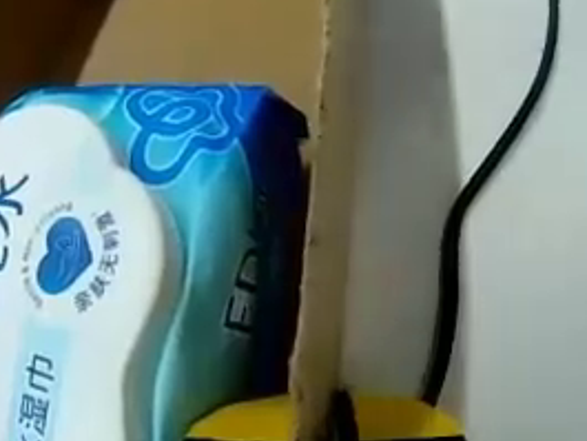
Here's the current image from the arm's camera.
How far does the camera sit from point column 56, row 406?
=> Close to 2.9 inches.
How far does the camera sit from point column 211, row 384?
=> Close to 3.5 inches.
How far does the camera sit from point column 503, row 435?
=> Close to 4.3 inches.
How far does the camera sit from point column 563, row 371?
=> Close to 4.4 inches.
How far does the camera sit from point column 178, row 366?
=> Close to 3.3 inches.
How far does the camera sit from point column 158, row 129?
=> Close to 4.1 inches.
